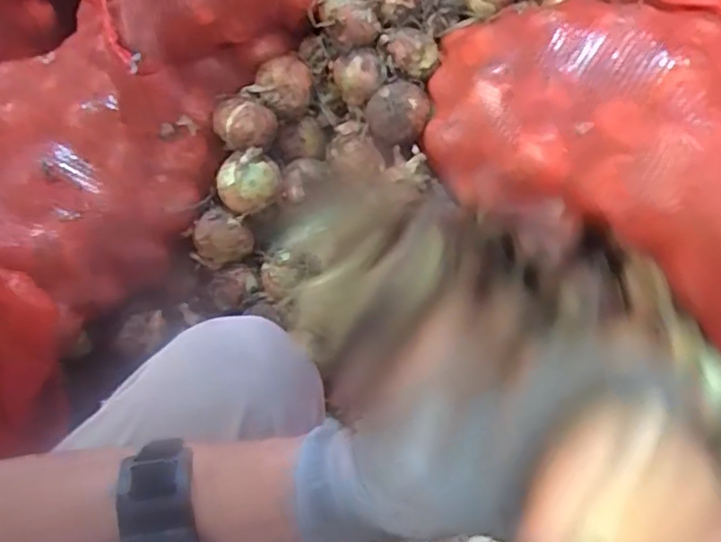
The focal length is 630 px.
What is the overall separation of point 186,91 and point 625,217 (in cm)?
64.4

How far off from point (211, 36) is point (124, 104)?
0.701 feet

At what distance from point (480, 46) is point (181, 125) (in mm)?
432

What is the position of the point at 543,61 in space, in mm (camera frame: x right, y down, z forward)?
(237, -271, 815)

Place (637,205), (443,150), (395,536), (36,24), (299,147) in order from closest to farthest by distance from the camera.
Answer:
(395,536), (637,205), (443,150), (299,147), (36,24)

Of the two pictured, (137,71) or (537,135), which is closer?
(537,135)

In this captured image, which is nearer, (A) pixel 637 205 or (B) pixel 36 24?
(A) pixel 637 205

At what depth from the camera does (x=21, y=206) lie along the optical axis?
0.845m

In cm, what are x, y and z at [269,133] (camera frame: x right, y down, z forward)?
(-12.9, -19.5, 89.0)

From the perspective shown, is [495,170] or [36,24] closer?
[495,170]

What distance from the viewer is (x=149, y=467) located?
0.322 meters

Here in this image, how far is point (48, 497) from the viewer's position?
315 mm

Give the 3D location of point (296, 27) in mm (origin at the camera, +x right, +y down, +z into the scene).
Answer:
(-98, -372, 962)

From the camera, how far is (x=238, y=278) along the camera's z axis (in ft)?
2.973

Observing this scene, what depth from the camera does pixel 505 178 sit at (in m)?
0.849

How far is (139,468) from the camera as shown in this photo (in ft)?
1.056

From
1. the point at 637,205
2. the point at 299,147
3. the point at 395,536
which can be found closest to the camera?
the point at 395,536

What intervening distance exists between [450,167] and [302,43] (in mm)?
300

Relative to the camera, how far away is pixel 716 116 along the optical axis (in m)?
0.720

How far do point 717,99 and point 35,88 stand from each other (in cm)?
92.0

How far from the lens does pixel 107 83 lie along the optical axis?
0.958 meters

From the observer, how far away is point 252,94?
2.927ft

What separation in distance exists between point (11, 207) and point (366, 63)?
531mm
